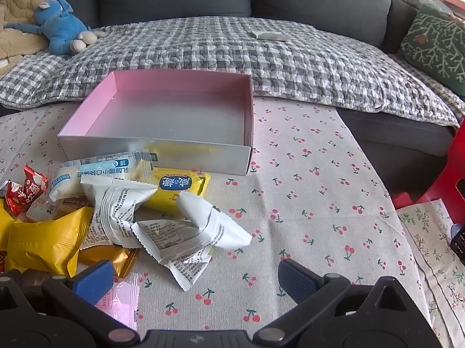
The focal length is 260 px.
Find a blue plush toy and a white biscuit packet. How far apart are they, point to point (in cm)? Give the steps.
Blue plush toy: pixel (68, 34), depth ~ 59.9 cm
White biscuit packet: pixel (181, 246), depth ~ 20.4 cm
Gap in the image plane ~ 69.3 cm
Depth gap = 59.9 - 20.4 = 39.5 cm
Straight-line distance = sqrt(gap in the image plane**2 + depth gap**2) = sqrt(69.3**2 + 39.5**2) = 79.8 cm
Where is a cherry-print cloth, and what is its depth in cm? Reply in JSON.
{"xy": [312, 201], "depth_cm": 27.5}
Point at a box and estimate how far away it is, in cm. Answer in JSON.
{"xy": [193, 118], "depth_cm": 37.9}
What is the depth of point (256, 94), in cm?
41.6
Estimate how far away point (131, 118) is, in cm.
38.5
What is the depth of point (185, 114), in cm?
38.6
